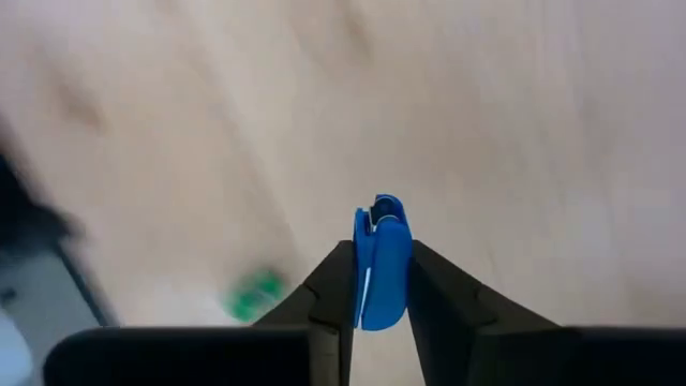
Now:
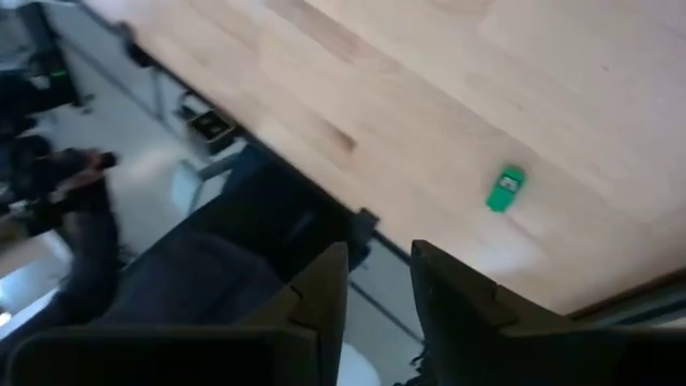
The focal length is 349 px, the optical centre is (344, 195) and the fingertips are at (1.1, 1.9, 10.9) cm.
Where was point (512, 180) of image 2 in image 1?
[266, 293]
